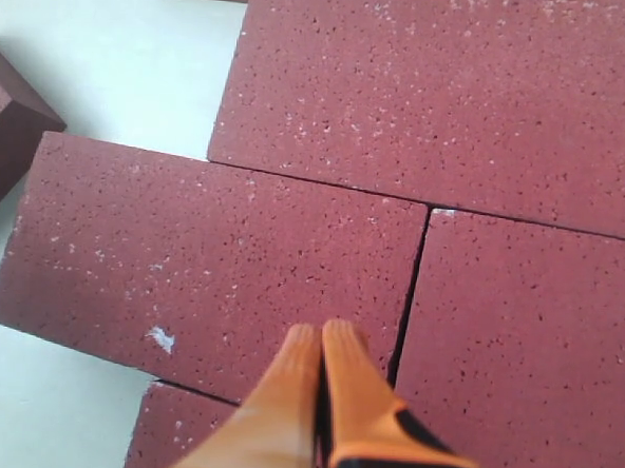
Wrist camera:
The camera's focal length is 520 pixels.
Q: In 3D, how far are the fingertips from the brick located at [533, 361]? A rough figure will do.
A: 15 cm
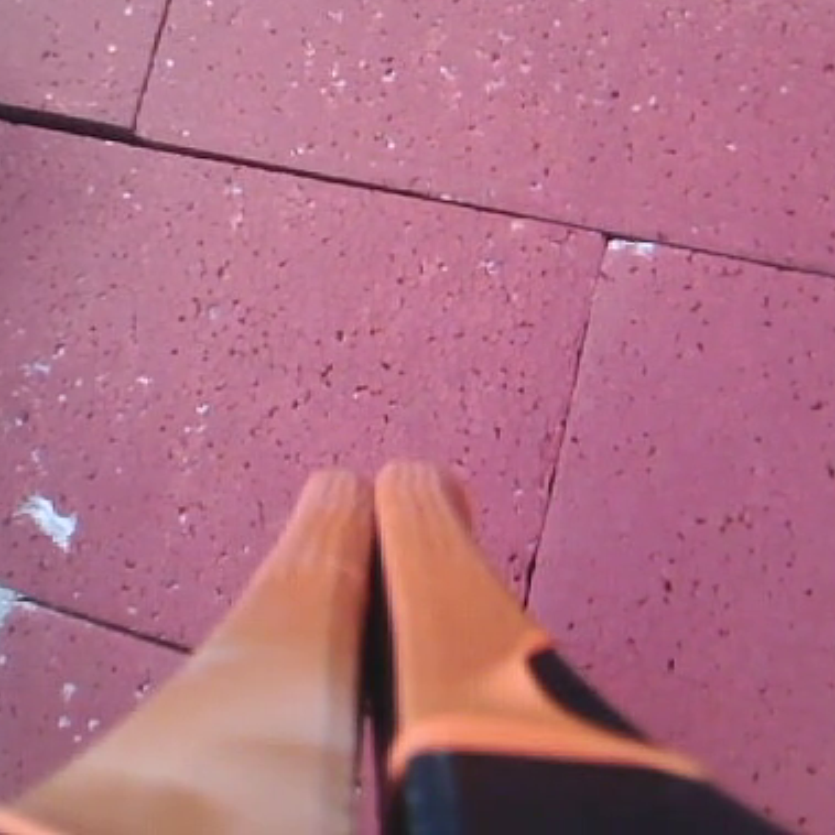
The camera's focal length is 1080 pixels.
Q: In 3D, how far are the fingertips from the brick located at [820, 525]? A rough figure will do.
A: 15 cm
